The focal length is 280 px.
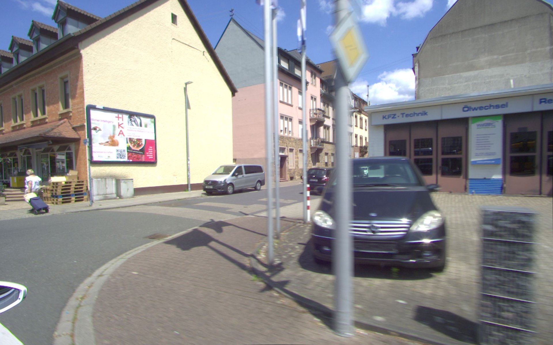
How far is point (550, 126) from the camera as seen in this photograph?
1067 centimetres

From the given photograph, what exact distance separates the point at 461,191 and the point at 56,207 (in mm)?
17564

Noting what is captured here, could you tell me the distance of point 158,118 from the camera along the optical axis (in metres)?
17.5

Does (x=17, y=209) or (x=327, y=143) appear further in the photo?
(x=327, y=143)

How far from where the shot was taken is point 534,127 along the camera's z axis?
35.9 feet

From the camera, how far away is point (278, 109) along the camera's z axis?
569 centimetres

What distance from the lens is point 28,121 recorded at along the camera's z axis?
18151 millimetres

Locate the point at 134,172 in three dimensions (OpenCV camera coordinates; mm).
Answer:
(-8129, -309, 16199)

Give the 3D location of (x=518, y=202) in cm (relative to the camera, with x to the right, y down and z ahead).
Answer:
(851, 85, 997)

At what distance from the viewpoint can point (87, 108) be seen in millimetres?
14038

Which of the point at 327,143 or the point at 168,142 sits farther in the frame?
the point at 327,143

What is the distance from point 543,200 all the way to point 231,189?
14574 millimetres

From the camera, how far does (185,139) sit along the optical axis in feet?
63.4

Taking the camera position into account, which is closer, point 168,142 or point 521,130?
point 521,130

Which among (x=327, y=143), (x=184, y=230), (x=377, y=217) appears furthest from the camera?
(x=327, y=143)

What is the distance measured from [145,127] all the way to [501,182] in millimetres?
17931

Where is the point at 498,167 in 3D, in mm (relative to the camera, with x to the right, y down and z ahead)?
(9078, -424, 11588)

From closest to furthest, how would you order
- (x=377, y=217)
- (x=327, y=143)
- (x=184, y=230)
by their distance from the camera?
(x=377, y=217) → (x=184, y=230) → (x=327, y=143)

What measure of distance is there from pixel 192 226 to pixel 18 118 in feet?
65.0

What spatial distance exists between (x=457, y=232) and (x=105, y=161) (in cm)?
1552

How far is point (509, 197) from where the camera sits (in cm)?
1106

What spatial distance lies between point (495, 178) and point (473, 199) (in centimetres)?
184

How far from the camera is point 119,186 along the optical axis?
15082mm
